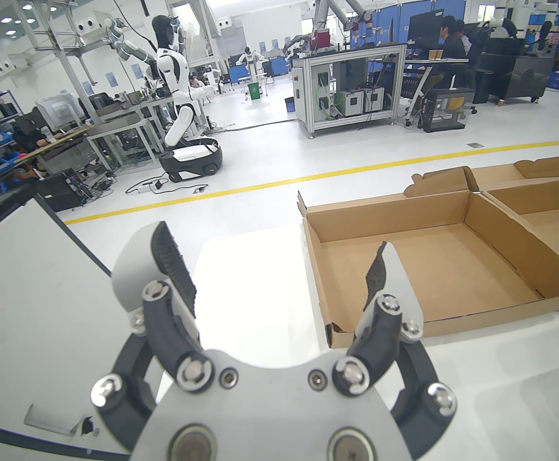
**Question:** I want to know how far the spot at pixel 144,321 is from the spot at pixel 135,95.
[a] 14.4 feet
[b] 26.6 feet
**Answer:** [a]

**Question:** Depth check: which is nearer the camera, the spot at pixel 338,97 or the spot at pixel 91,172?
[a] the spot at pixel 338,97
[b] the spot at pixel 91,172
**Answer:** [a]

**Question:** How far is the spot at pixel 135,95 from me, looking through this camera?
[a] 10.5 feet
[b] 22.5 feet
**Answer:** [a]

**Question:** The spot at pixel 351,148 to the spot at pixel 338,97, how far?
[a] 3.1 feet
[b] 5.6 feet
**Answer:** [a]

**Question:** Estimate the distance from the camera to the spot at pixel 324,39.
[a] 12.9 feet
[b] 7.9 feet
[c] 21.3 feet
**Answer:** [b]

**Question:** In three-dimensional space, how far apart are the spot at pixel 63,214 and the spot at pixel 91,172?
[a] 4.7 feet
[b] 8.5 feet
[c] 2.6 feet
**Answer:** [a]

